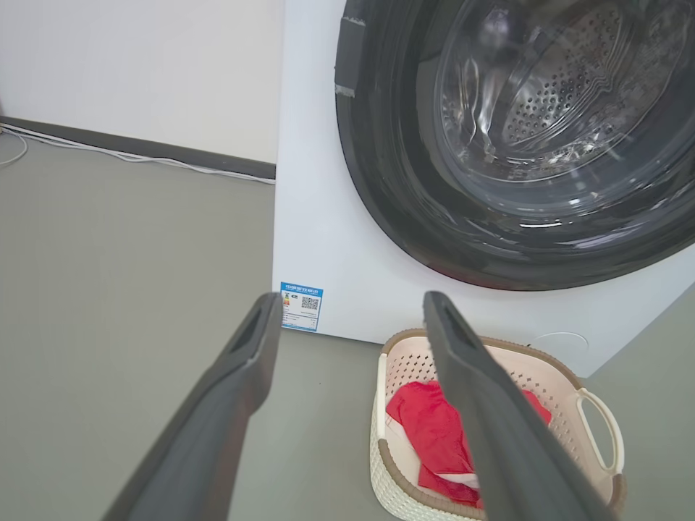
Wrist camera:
(1) How far is point (402, 209) from point (639, 76) in cm? A rough figure will do.
Solution: Between point (402, 209) and point (639, 76), the distance is 31cm.
(2) How far is point (631, 220) from point (54, 71) in cm? A rough figure will do.
Solution: Between point (631, 220) and point (54, 71), the distance is 150cm.
(3) How far is point (633, 282) from point (189, 69) in cm? A rough figure will do.
Solution: Between point (633, 282) and point (189, 69), the distance is 121cm.
(4) Is point (633, 282) in excess of 110cm from the lens? Yes or no?
Solution: no
(5) Is point (639, 76) less than 86cm away from where the picture was taken? Yes or no?
Solution: yes
